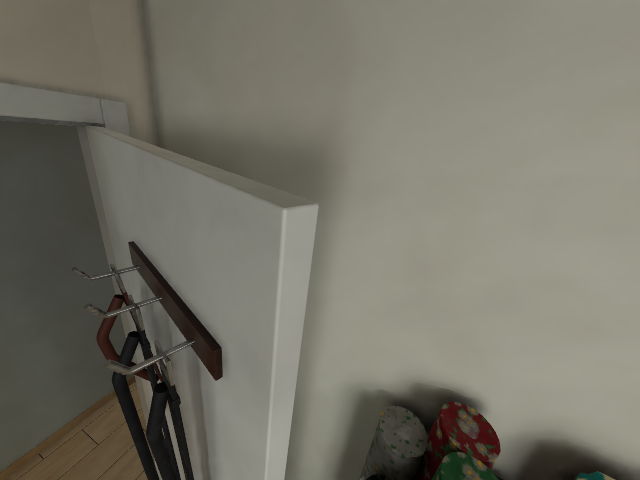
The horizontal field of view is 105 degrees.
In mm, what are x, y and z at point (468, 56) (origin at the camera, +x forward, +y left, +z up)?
(409, -246, 304)

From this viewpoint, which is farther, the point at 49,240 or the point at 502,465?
the point at 49,240

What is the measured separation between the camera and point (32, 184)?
127.8cm

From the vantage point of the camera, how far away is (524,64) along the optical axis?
38.4 centimetres

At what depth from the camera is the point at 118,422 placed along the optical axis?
6.034ft

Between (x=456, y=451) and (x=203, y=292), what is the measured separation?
58.1 cm

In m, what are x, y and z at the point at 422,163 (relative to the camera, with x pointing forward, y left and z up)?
(0.485, -0.202, 0.151)

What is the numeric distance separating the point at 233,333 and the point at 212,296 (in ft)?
0.16

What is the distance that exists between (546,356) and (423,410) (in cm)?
33.1

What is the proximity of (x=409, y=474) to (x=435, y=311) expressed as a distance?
1.272 ft

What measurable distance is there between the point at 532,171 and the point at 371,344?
0.52 meters

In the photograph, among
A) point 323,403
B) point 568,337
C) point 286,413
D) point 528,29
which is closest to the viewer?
point 286,413

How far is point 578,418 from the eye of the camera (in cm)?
50.7

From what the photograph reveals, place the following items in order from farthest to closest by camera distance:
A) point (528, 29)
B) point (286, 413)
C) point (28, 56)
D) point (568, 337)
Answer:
point (28, 56) → point (568, 337) → point (528, 29) → point (286, 413)

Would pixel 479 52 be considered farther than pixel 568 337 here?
No

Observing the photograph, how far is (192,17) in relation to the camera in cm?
59.6

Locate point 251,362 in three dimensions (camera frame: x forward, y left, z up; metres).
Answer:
(0.243, 0.068, -0.121)

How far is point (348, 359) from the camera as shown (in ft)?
2.36

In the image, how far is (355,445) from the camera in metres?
0.82

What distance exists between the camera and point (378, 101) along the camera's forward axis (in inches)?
19.05

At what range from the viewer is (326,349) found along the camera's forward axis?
74.3 centimetres

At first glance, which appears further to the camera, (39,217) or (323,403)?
(39,217)

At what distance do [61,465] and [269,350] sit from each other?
8.252ft
